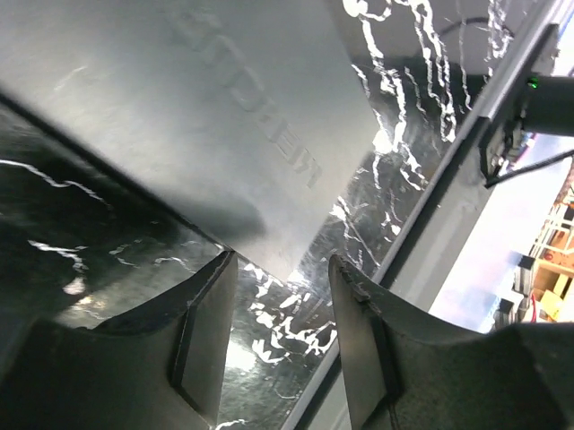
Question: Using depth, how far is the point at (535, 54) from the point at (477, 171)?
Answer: 151 mm

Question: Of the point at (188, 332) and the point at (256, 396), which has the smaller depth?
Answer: The point at (188, 332)

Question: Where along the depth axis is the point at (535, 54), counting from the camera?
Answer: 392 mm

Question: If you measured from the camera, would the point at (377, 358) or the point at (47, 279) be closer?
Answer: The point at (377, 358)

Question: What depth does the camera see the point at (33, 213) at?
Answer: 112 mm

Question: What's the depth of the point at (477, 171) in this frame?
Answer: 388 mm

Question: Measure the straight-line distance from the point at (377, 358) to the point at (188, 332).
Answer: 43 mm

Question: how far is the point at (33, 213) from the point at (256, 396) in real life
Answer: 176 mm

